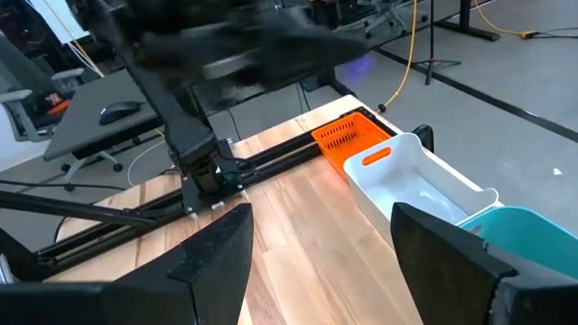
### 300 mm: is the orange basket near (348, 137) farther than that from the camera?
Yes.

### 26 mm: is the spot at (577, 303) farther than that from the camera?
Yes.

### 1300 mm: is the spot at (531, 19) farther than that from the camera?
Yes.

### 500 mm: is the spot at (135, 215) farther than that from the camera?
Yes.

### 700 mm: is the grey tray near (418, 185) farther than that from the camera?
No.

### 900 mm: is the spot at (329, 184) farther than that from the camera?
No.

